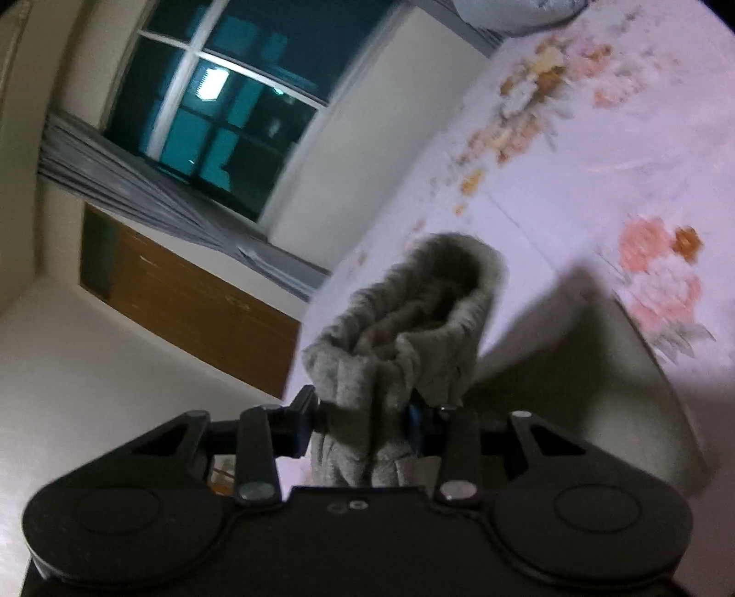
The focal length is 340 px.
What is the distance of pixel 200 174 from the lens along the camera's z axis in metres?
1.787

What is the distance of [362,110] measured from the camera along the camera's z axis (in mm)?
1482

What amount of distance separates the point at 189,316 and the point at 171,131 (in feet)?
4.302

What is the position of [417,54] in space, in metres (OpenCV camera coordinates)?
(0.265, -1.255, 1.284)

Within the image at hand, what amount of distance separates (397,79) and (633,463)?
1.736 metres

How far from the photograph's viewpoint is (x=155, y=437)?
0.073 meters

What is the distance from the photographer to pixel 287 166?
1710 mm

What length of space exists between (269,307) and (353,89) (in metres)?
1.424

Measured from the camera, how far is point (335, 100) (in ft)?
4.838

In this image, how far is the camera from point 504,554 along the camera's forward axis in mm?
40

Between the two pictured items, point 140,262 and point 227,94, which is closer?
point 227,94

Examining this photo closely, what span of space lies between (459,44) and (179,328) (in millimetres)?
2609

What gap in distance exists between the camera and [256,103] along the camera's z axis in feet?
5.042

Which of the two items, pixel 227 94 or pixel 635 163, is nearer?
pixel 635 163

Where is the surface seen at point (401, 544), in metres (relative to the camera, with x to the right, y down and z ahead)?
(0.006, 0.036, 0.045)

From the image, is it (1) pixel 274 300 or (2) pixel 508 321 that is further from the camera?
(1) pixel 274 300

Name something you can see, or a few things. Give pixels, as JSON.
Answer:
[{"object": "pants", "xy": [404, 321]}]

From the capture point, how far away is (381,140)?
5.088 ft
